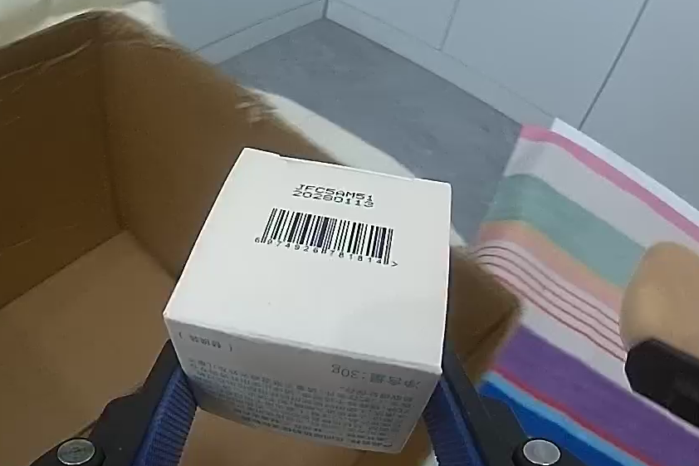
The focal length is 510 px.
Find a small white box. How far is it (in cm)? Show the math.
Position in the image: (305, 313)
Edge pixels: (180, 276), (444, 323)
Apparent size = √((444 − 180)² + (323 − 276)²) = 268 px
Physical size ≈ 4.9 cm
Depth = focal length × physical size / apparent size = 510 × 4.9 / 268 = 9.3 cm
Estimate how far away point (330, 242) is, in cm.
9.8
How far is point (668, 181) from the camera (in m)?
1.14
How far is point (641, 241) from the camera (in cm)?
47.8
